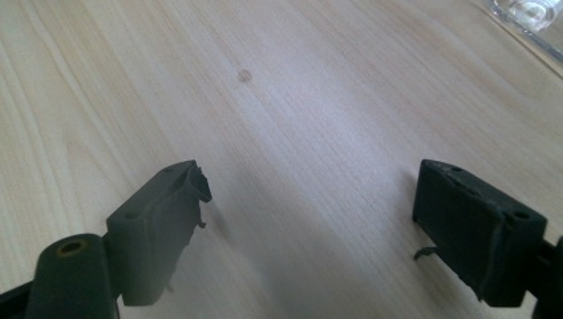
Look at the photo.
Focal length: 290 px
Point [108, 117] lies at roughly 127 mm from the camera.
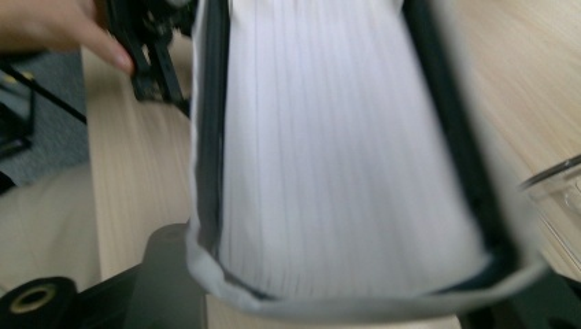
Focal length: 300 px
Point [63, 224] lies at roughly 323 mm from the camera.
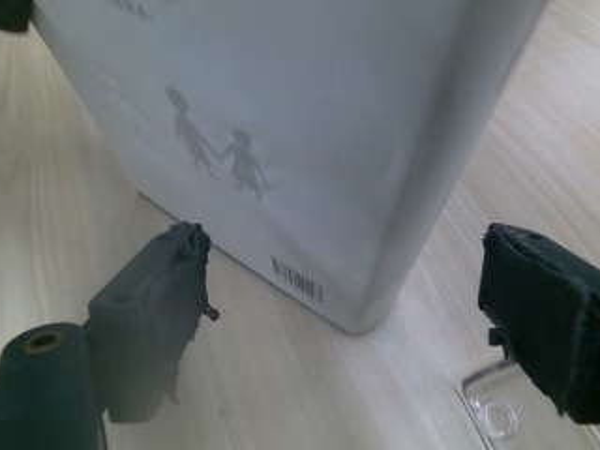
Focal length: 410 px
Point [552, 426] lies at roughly 173 mm from the camera.
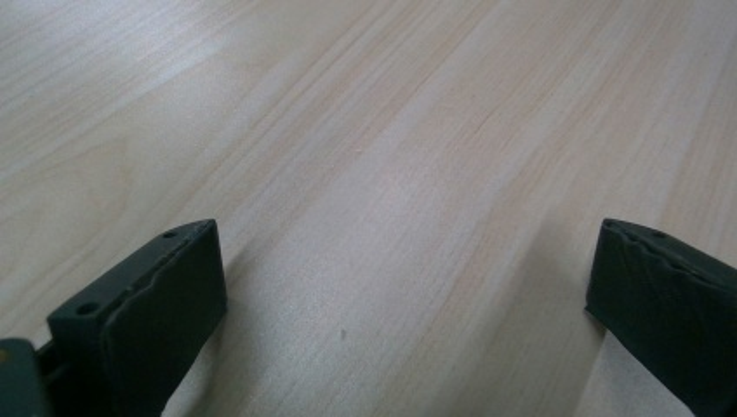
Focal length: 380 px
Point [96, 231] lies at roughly 105 mm from the camera.
